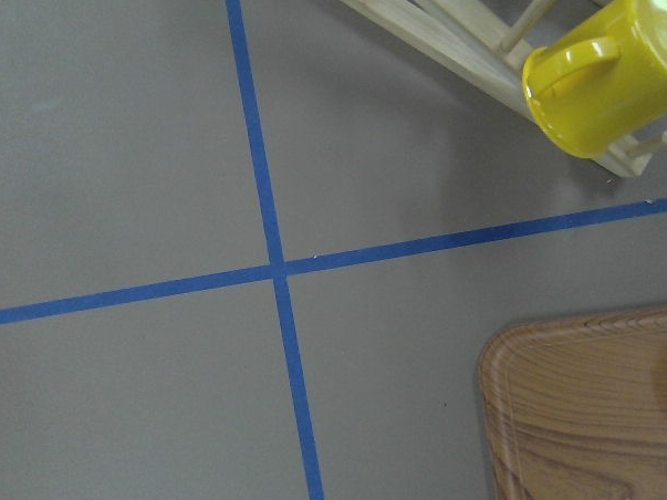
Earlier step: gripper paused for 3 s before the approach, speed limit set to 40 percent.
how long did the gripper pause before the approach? It paused for 3 s.
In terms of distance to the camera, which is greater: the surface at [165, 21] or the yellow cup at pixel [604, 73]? The surface at [165, 21].
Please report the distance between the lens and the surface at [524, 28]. 0.287 m.
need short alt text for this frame Overhead view of a grey surface marked with crossing blue tape, with a yellow mug on a wooden rack and a wood-grain tray at the edges.
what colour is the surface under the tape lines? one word Grey
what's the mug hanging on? The mug is on a light wooden rack with pegs.
